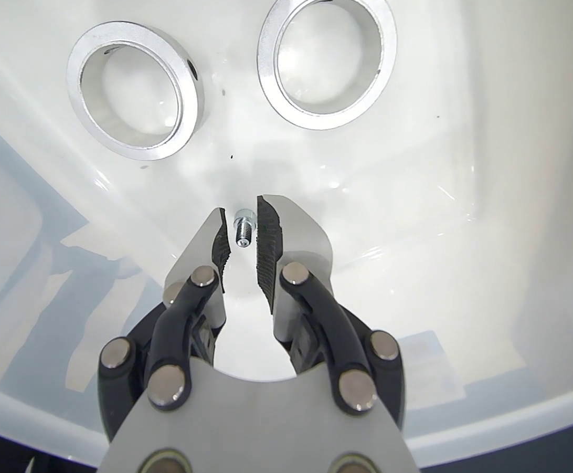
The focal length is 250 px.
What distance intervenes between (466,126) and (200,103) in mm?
124

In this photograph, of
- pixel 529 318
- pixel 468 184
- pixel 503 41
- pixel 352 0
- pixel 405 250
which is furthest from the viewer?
pixel 529 318

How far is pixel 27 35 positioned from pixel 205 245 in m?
0.106

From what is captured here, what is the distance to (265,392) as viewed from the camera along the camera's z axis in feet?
0.196

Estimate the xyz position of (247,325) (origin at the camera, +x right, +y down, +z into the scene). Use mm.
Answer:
(-34, 73, 210)

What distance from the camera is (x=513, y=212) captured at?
0.521ft

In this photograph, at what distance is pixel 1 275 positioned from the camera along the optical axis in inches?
6.72

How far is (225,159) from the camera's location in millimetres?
117

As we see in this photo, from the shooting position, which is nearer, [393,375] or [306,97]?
[393,375]

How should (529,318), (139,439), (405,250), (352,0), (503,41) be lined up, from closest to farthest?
1. (139,439)
2. (352,0)
3. (503,41)
4. (405,250)
5. (529,318)

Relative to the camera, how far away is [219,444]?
0.051 metres

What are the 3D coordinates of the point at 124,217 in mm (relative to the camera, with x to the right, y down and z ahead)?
(-91, -10, 132)

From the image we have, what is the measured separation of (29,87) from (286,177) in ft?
0.387

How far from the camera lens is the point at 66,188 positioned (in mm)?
118

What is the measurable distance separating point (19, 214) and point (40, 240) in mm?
20

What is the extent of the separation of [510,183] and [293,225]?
0.135 m

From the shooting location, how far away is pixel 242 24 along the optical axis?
84mm

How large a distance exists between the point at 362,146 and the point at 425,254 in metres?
0.097

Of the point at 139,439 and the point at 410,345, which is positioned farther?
the point at 410,345

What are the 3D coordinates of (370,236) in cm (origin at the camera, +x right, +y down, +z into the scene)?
(5.0, 0.0, 16.0)

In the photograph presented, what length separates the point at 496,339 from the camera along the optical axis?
25.8 centimetres

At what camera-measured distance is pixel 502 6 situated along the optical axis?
8.8 centimetres

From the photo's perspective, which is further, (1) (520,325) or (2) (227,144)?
(1) (520,325)
